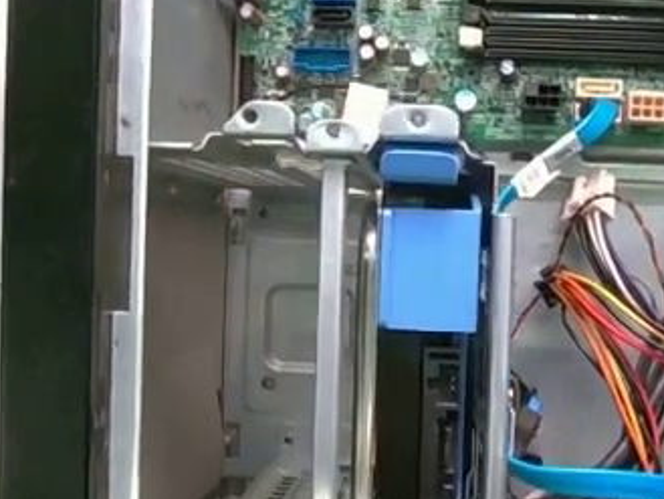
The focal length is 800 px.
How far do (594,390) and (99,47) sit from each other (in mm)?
236

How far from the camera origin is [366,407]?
0.181 metres

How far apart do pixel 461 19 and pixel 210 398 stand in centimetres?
17.2

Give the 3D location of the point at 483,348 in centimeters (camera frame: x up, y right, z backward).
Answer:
(-2.3, 3.5, -18.1)

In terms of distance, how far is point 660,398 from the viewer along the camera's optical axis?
258 mm

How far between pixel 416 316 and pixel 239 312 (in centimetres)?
17.5

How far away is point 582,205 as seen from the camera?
0.960 feet

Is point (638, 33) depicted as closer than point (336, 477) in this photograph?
No

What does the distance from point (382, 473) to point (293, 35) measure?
0.645ft

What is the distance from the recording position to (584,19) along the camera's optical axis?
29.9cm

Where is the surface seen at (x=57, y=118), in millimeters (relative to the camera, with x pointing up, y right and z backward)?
(26, -55, -166)

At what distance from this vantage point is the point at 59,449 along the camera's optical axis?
167mm

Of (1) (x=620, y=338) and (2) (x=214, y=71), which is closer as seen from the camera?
(1) (x=620, y=338)

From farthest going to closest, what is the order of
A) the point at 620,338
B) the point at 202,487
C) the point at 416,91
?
the point at 416,91 > the point at 202,487 > the point at 620,338

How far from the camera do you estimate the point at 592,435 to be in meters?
0.316

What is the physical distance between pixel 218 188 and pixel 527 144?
122 mm

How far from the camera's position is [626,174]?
1.015 feet

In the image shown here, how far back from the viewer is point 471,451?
0.179 metres

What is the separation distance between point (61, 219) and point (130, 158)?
1.8cm

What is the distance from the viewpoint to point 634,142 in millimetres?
302

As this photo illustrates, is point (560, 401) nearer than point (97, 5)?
No

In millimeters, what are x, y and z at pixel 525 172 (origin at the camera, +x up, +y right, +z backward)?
(25, 64, -259)

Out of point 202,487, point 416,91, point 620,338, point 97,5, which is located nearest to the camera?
point 97,5
